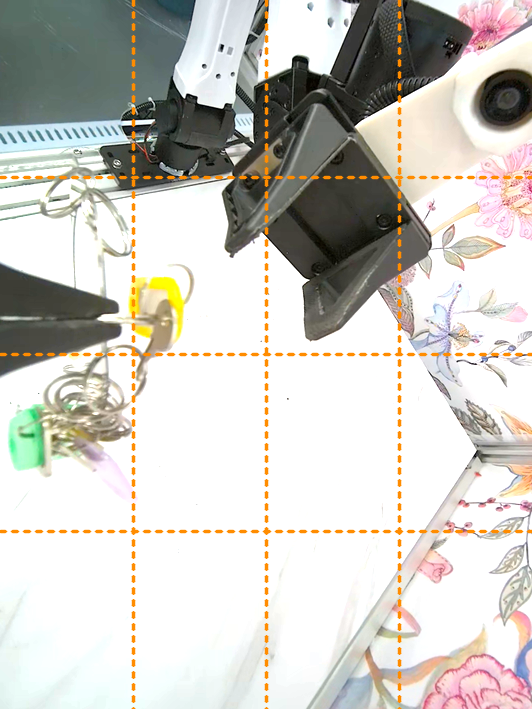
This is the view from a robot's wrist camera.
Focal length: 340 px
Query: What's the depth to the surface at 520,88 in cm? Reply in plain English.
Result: 11.1 centimetres or so.
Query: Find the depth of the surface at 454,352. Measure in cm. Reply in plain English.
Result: The camera is 70.6 centimetres from the surface at 454,352.
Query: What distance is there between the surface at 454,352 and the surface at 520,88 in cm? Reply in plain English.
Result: Close to 67.0 centimetres.
